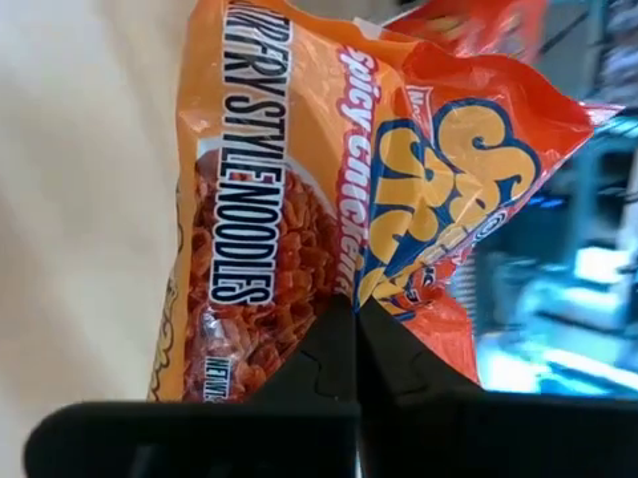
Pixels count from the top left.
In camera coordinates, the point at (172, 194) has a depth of 22.1 cm.
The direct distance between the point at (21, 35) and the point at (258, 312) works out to 14.7 cm.
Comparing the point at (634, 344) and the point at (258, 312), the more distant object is the point at (634, 344).
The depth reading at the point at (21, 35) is 15.7 cm.
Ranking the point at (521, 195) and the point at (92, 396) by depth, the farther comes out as the point at (92, 396).
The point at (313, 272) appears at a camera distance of 9.9 cm.
